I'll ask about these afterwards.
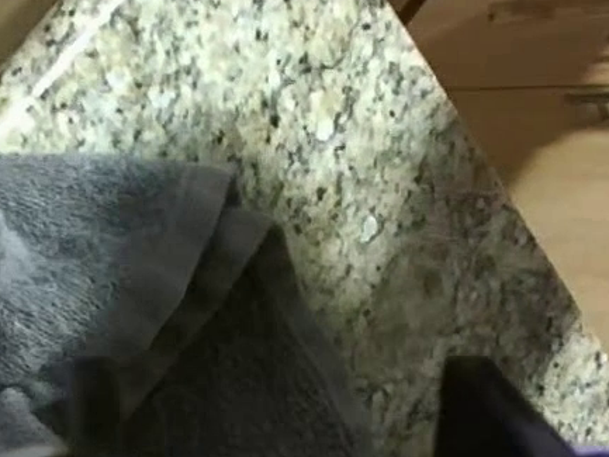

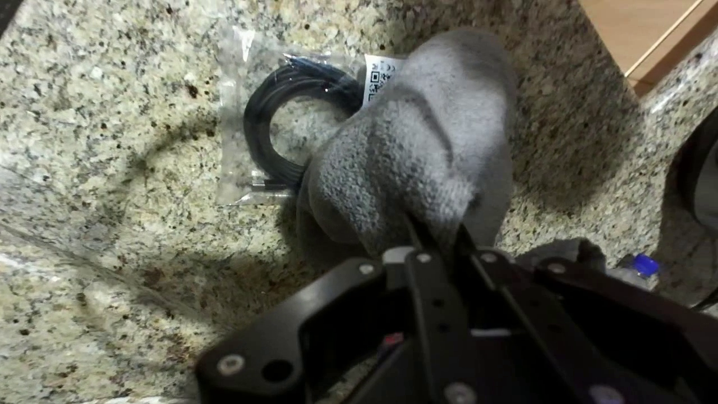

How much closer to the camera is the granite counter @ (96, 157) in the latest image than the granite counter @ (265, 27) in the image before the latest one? 7.4 centimeters
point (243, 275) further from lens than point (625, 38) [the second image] nope
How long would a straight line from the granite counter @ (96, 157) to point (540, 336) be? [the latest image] 42.0 centimeters
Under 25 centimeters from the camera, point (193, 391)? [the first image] nope
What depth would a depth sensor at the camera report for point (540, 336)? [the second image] 8.6 centimeters
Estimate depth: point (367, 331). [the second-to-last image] 51.9 centimeters
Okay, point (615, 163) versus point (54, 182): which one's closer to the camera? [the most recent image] point (54, 182)
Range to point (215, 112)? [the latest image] 39.2 centimeters
